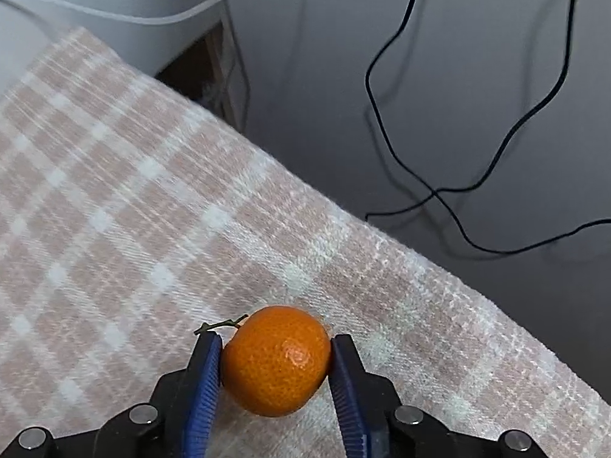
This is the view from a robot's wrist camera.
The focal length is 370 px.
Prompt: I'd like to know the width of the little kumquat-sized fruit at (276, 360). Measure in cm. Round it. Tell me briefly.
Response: Maybe 3 cm.

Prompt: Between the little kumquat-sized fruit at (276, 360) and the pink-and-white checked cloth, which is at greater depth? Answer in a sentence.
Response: That's the pink-and-white checked cloth.

